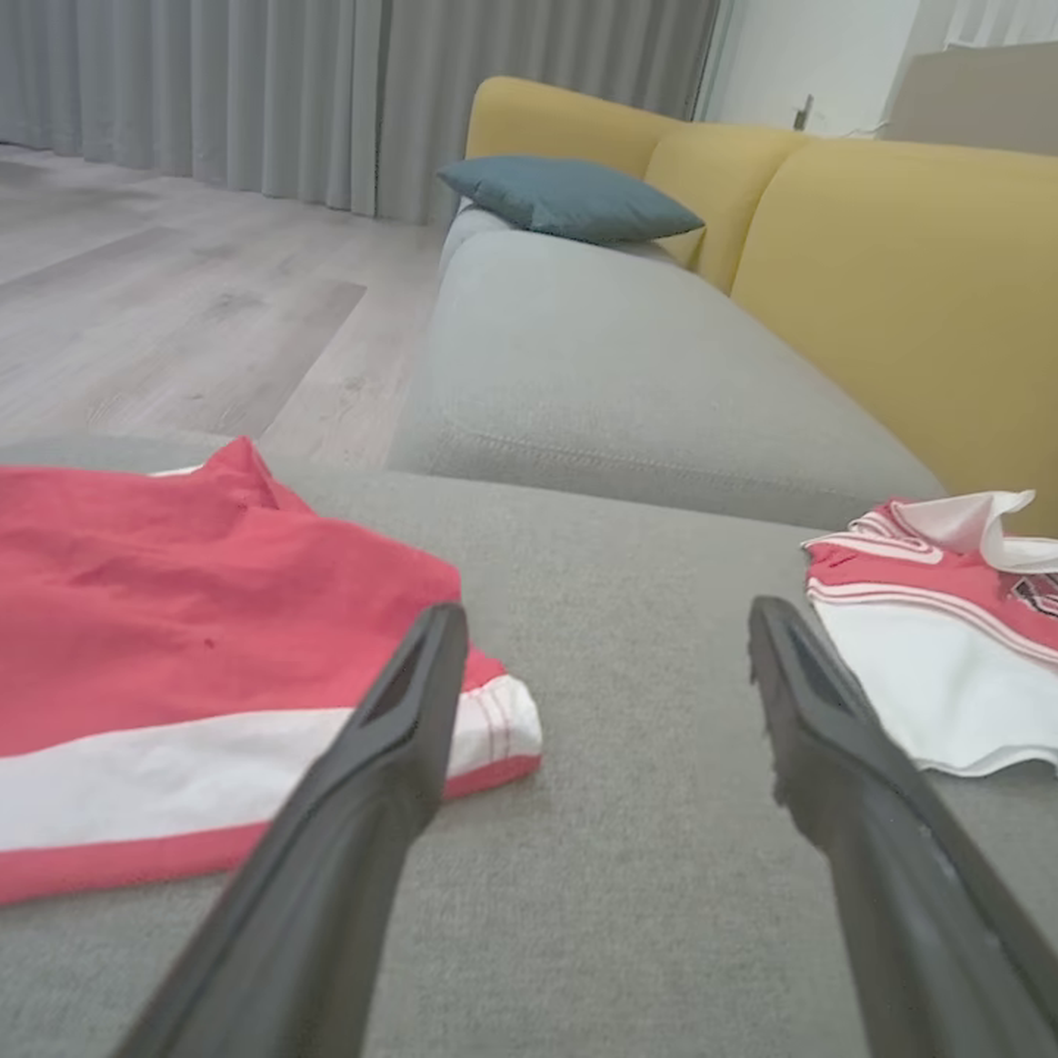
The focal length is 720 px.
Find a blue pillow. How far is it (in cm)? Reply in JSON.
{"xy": [560, 196], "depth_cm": 156.6}
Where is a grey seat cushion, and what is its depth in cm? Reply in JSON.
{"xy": [606, 387], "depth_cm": 69.1}
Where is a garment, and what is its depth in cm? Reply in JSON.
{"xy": [24, 666], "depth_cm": 22.0}
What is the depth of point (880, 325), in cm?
99.5
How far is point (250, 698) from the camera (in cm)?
23.0
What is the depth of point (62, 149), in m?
3.051
